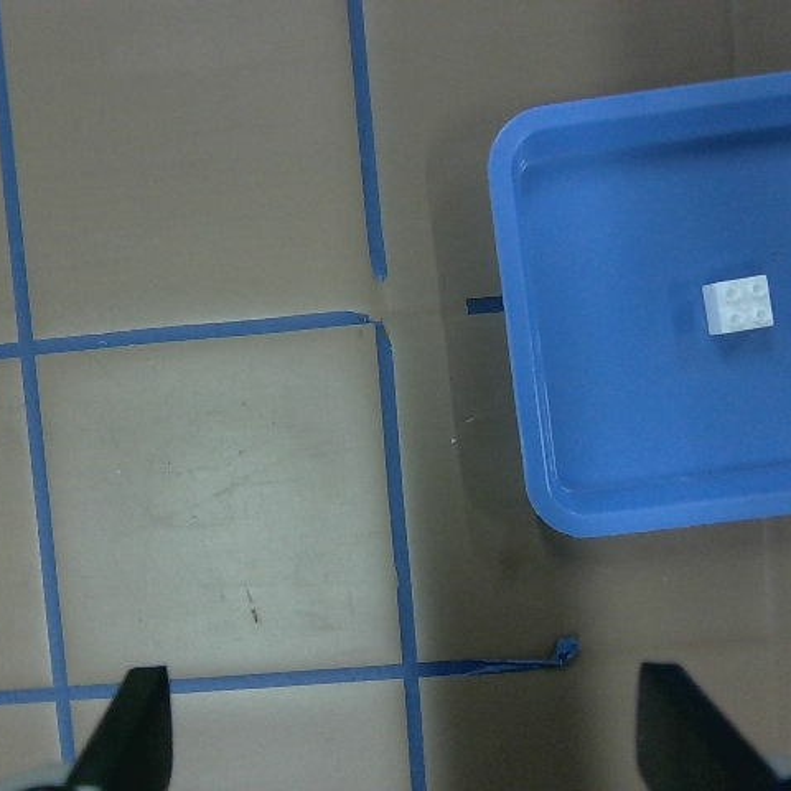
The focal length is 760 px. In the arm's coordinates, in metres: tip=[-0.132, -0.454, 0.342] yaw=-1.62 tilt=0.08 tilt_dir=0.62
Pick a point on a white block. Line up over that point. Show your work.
White block: at (737, 305)
Where the gripper would land: (394, 461)
Error right in the picture: about 0.213 m
Error up in the picture: about 0.099 m
Picture right, in the arm's axes = (cos(yaw), sin(yaw)) = (cos(-1.62), sin(-1.62)) = (-0.049, -0.999)
Picture up, in the arm's axes = (-sin(yaw), cos(yaw)) = (0.999, -0.049)
Move = error right * picture right + error up * picture up = 0.213 * (-0.049, -0.999) + 0.099 * (0.999, -0.049) = (0.088, -0.218) m
Goal = tip + move = (-0.132, -0.454) + (0.088, -0.218) = (-0.044, -0.672) m
Length of the move = sqrt(0.088^2 + (-0.218)^2) = 0.235 m
Lined up to begin with (within 0.02 m)? 0.235 >= 0.02, so no
